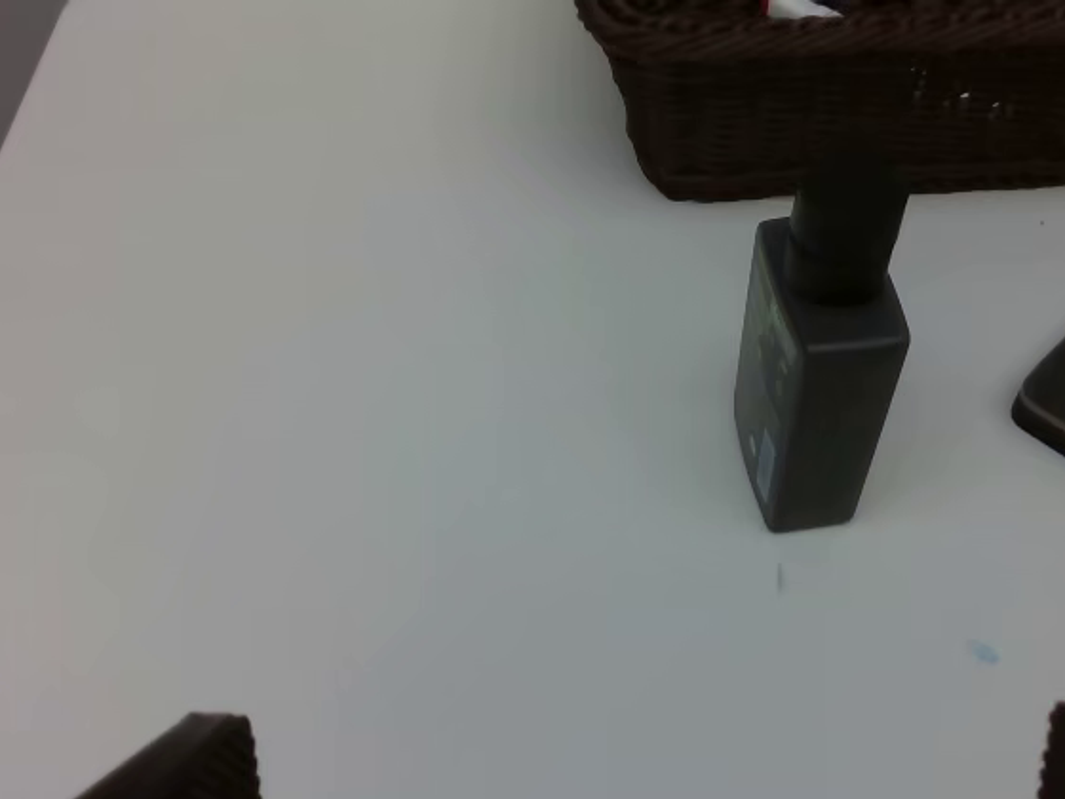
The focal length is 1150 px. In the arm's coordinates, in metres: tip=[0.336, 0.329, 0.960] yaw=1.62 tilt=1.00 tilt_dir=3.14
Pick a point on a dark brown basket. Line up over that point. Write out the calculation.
Dark brown basket: at (980, 94)
Going straight down, the gripper lands: below the image
Gap right in the image ~ 0.159 m
Gap up in the image ~ 0.338 m
Image right, in the arm's axes = (cos(yaw), sin(yaw)) = (cos(1.62), sin(1.62)) = (-0.049, 0.999)
Image up, in the arm's axes = (-sin(yaw), cos(yaw)) = (-0.999, -0.049)
Move = gap right * image right + gap up * image up = 0.159 * (-0.049, 0.999) + 0.338 * (-0.999, -0.049) = (-0.345, 0.142) m
Target = tip + move = (0.336, 0.329) + (-0.345, 0.142) = (-0.009, 0.471) m
Distance to move = sqrt((-0.345)**2 + 0.142**2) = 0.373 m
Lined up before moving (within 0.02 m)? 0.373 >= 0.02, so no
